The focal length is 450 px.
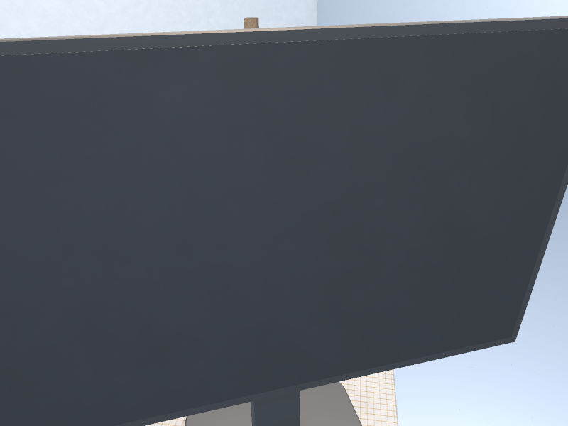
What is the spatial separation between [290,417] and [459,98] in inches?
15.89

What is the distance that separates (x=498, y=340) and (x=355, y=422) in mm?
208

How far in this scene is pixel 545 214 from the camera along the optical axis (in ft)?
1.568

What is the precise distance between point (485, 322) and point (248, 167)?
1.189 feet

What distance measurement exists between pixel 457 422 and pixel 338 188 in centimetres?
129.9

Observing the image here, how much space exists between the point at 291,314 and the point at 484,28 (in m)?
0.305

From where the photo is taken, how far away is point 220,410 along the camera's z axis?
59.9 cm

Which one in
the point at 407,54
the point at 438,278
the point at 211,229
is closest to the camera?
the point at 407,54

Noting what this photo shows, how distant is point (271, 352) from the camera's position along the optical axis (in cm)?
47.0

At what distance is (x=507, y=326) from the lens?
1.819 feet

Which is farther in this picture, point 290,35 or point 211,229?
point 211,229

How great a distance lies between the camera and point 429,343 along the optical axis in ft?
1.739

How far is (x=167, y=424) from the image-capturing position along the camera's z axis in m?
0.594

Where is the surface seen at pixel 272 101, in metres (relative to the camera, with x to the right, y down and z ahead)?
(-0.009, -0.085, 0.343)

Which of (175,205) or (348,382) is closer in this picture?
(175,205)

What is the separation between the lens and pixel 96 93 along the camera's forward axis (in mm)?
308

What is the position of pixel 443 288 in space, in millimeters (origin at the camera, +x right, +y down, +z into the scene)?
(173, 82, 492)

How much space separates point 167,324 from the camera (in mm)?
418

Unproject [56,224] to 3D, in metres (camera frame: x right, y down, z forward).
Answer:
(-0.173, 0.009, 0.345)

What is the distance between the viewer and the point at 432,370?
1571 millimetres

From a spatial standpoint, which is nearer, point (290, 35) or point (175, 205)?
point (290, 35)

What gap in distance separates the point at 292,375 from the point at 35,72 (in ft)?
1.239

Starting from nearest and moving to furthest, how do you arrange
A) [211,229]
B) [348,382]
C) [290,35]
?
[290,35] < [211,229] < [348,382]
